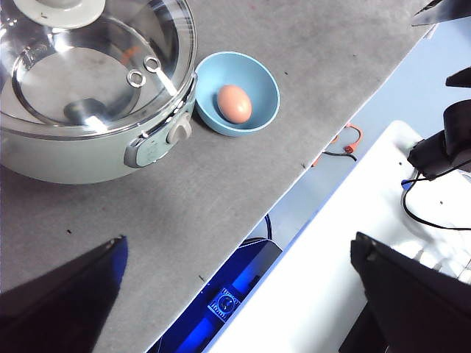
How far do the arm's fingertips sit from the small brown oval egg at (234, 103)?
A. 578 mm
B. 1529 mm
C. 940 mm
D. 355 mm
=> D
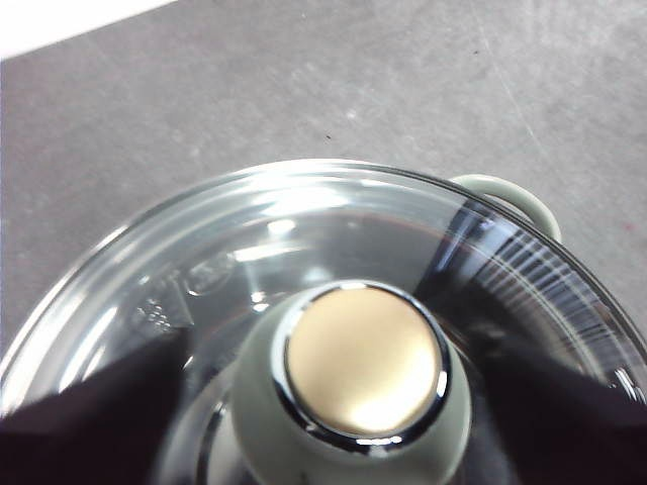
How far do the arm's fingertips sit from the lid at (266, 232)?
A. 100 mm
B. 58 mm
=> A
